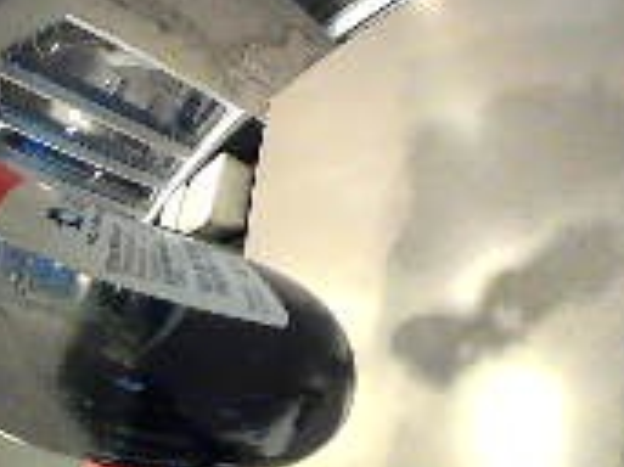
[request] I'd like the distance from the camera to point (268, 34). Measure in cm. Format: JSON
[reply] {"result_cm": 99}
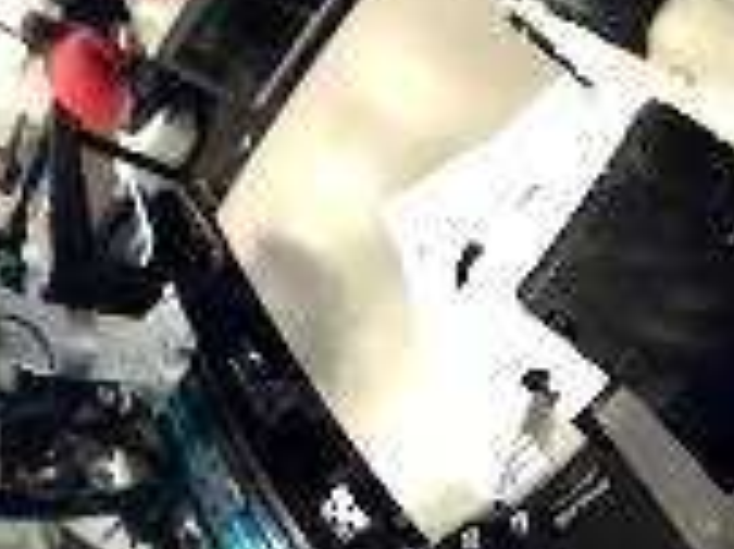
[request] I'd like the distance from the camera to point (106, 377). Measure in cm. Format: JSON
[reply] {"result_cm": 53}
